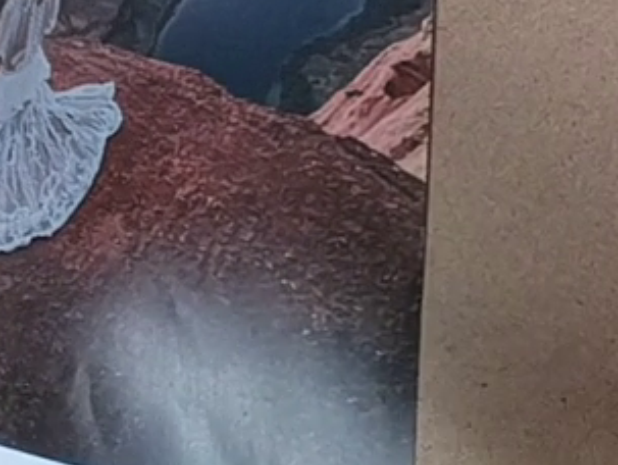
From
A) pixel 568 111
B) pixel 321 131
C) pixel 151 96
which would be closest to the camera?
pixel 568 111

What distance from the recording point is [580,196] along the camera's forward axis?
14.7 cm

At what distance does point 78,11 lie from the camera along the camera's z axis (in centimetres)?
21.3

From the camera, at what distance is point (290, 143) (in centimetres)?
17.7

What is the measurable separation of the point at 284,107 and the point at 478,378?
0.083m

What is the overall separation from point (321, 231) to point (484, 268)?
0.041 meters

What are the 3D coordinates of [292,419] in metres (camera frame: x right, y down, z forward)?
(-0.005, 0.046, 0.169)

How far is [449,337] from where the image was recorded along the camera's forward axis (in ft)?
0.512

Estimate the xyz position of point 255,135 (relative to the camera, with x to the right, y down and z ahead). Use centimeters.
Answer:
(-1.4, -2.5, 18.1)

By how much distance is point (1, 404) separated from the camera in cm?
20.9

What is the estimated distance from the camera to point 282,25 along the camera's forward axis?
0.182 metres

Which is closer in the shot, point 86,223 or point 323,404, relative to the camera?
point 323,404

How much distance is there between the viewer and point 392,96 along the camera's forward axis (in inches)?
6.57

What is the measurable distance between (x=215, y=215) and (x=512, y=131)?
79 mm

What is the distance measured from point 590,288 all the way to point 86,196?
0.142 m

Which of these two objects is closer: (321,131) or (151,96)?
(321,131)

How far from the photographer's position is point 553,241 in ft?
0.488

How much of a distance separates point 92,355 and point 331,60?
0.350 feet

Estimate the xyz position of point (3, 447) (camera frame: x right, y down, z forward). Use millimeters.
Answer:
(-101, 69, 207)

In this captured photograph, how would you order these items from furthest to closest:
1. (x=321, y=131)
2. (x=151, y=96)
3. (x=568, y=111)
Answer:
1. (x=151, y=96)
2. (x=321, y=131)
3. (x=568, y=111)

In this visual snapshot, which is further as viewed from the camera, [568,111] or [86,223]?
[86,223]

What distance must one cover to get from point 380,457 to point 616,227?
0.251ft

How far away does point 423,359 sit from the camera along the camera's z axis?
15.8cm
